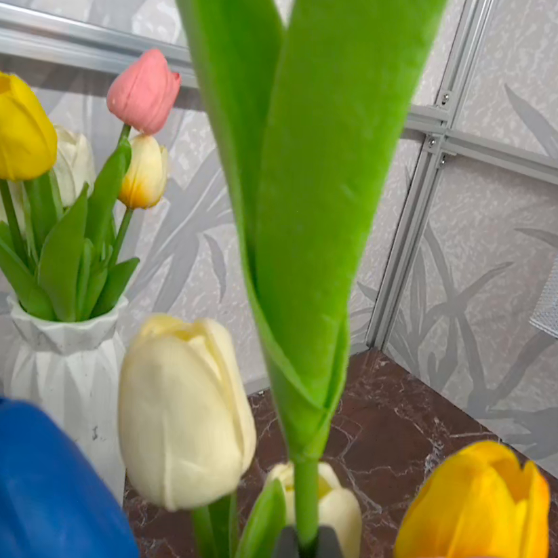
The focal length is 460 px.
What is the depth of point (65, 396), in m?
0.298
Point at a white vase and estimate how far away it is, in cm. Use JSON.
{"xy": [66, 359], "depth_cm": 29.3}
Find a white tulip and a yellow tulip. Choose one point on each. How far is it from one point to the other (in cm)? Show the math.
White tulip: pixel (184, 407), depth ≈ 10.4 cm
Yellow tulip: pixel (478, 511), depth ≈ 10.9 cm
Difference in the image plane ≈ 7.3 cm
Depth difference = 10.9 − 10.4 = 0.5 cm
Total distance = √(difference in the image plane² + depth difference²) = √(7.3² + 0.5²) = 7.3 cm
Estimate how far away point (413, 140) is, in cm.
73.2
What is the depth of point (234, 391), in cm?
11.3
